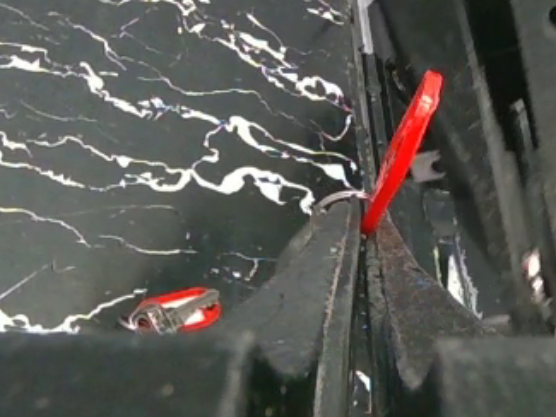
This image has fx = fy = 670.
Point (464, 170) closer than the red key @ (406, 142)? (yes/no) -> No.
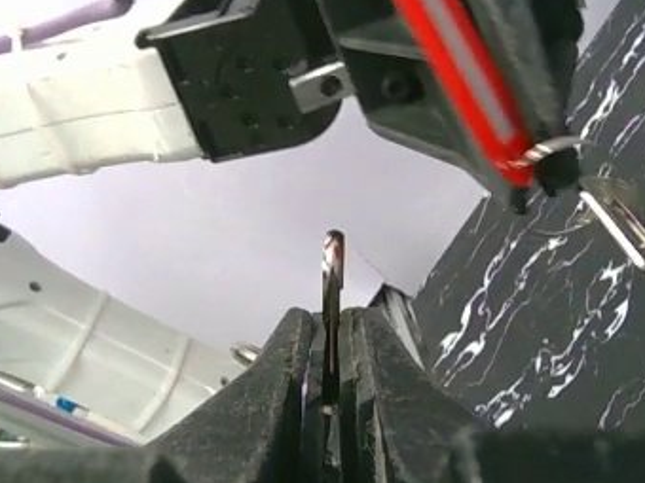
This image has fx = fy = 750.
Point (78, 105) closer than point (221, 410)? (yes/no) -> No.
